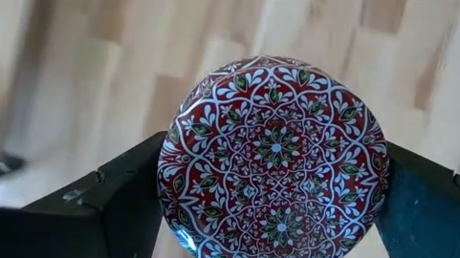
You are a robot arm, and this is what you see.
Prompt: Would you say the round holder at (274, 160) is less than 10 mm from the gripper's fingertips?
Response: nope

